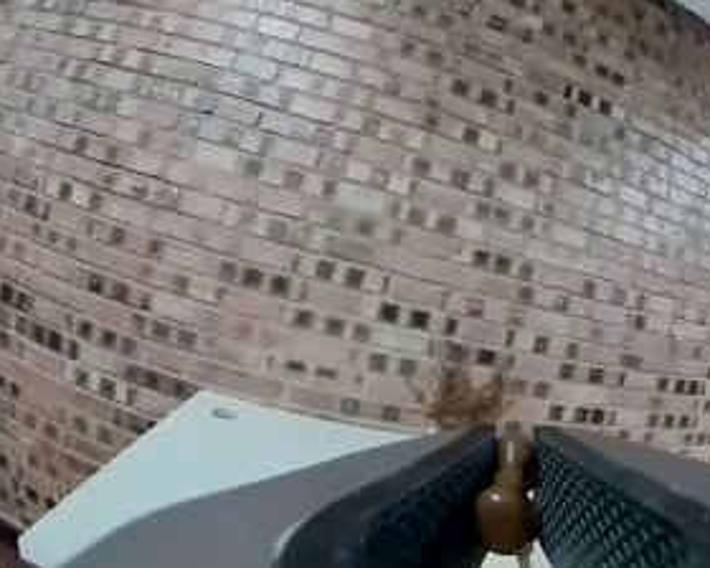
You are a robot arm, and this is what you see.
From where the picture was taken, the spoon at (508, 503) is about 3.6 inches away.
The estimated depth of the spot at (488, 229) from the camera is 35.5 inches.
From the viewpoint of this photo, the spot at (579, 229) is 35.0 inches away.
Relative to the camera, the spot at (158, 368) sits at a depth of 37.7 inches.
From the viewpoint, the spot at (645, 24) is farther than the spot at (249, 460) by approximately 5.5 inches.
